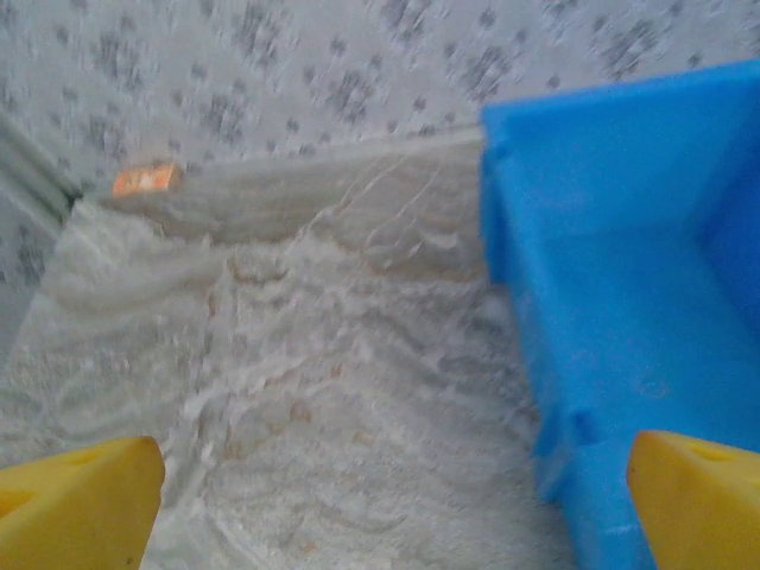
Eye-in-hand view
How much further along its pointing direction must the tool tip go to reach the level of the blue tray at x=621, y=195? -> ~22.2 cm
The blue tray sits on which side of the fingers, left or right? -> Right
